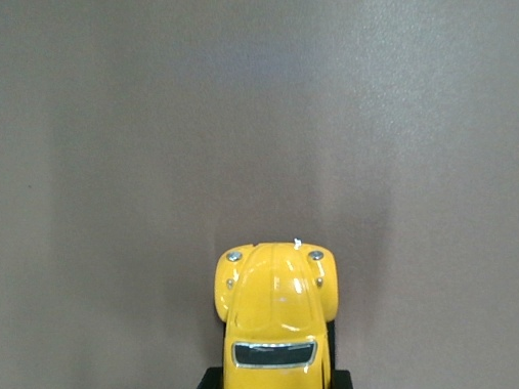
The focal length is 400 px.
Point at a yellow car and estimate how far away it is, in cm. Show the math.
Location: (275, 287)
Opposite edges: (224, 366), (331, 364)
Span in pixels = √((331 - 224)² + (366 - 364)²) = 107 px
True span ≈ 3.6 cm
Distance = focal length × true span / span in pixels = 400 × 3.6 / 107 = 13.5 cm
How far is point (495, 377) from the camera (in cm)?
17.1
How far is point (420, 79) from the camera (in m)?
0.16
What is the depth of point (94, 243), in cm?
16.2
